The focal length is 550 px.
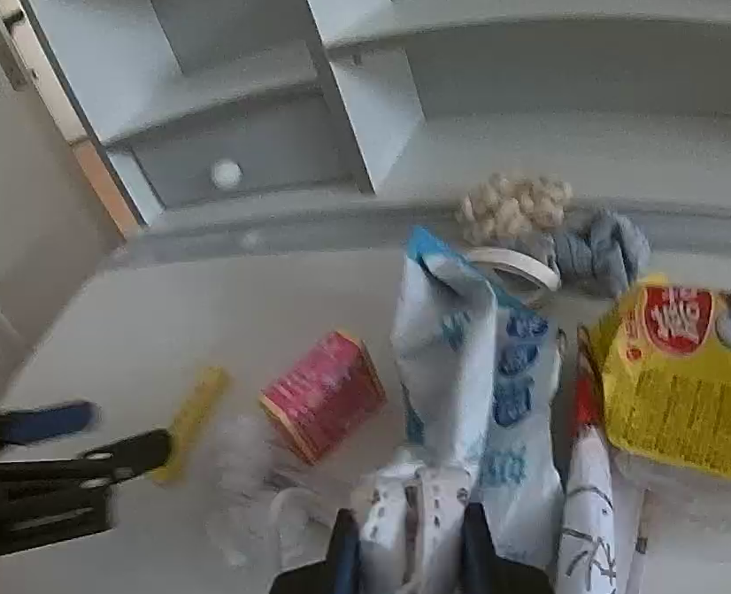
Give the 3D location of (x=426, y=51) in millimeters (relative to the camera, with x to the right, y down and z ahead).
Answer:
(51, -229, 464)

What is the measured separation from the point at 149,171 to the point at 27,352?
123.4 cm

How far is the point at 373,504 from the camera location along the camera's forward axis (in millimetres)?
105

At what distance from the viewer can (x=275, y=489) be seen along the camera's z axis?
0.724 ft

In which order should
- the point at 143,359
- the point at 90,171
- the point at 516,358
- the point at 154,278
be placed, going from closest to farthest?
the point at 516,358 < the point at 143,359 < the point at 154,278 < the point at 90,171

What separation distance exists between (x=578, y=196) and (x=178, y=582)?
1.084 ft

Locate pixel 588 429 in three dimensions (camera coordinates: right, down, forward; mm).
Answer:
(80, 46, 180)

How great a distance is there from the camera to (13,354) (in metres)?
1.387

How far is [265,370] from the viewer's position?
1.000 feet

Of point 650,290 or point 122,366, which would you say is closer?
point 650,290

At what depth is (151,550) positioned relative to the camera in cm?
23.4

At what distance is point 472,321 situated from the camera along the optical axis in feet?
0.636

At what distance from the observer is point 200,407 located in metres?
0.289

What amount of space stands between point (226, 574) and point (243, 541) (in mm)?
18

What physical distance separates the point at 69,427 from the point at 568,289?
0.953 ft

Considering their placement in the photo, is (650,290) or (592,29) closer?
(650,290)

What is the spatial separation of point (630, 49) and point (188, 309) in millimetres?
412

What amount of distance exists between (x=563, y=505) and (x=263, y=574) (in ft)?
0.428

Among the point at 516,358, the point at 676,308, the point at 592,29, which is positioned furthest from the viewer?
the point at 592,29

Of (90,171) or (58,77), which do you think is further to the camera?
(90,171)

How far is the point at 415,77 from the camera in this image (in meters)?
0.485

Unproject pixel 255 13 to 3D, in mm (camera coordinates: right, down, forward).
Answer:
(-113, -286, 484)

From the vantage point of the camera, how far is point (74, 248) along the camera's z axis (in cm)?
77.2
